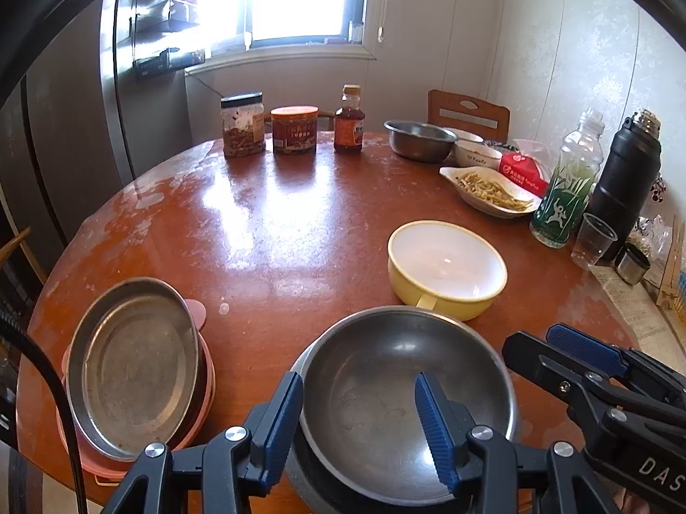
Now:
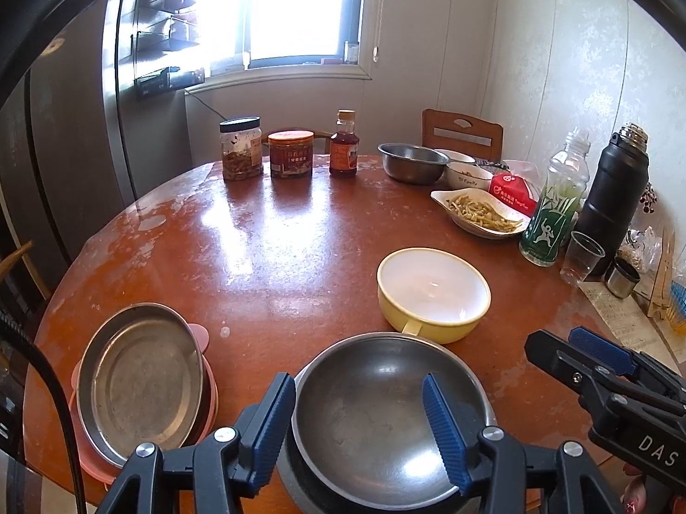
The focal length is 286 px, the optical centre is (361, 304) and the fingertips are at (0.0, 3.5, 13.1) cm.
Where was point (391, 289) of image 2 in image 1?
[403, 262]
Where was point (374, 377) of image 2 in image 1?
[386, 356]
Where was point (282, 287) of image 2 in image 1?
[285, 261]
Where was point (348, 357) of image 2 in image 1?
[356, 334]
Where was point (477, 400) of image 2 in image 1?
[498, 382]
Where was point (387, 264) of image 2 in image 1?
[397, 237]
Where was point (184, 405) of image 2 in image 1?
[179, 388]
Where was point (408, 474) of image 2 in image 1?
[423, 463]
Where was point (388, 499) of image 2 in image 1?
[401, 492]
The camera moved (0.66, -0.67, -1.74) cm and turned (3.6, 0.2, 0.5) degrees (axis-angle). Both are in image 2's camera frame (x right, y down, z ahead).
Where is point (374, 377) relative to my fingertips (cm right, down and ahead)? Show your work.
In image 1: (386, 356)
Lens distortion: small
Corrected for the turn = (386, 356) rotated by (-3.6, -0.2, -0.5) degrees = (386, 375)
Parallax in x = 386 - 374 = 12 px
Pixels from centre = 386 - 361 = 25 px
Depth = (focal length * move right - pixels from centre * move ahead) / parallax = (286 * 0.66 - 25 * (-1.74)) / 12 = (188.76 - (-43.5)) / 12 = 232.26 / 12 = 19.4 cm
Right of the camera ≈ 0.9 cm
Down from the camera ≈ 5.1 cm
Offset = (right, down, depth) - fingertips = (0.9, 5.1, 19.4) - (0.0, 3.5, 13.1) = (0.9, 1.6, 6.3) cm
Between the fingers? no
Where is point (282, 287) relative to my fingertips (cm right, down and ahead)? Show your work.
In image 1: (285, 261)
Lens distortion: small
Corrected for the turn = (285, 261) rotated by (-3.6, -0.2, -0.5) degrees = (284, 280)
Parallax in y = 280 - 287 = -7 px, too small to triangulate
Estimated depth ≈ 31.3 cm
Right of the camera ≈ -8.9 cm
Down from the camera ≈ -1.9 cm
Offset = (right, down, depth) - fingertips = (-8.9, -1.9, 31.3) - (0.0, 3.5, 13.1) = (-8.9, -5.4, 18.2) cm
Between the fingers? no
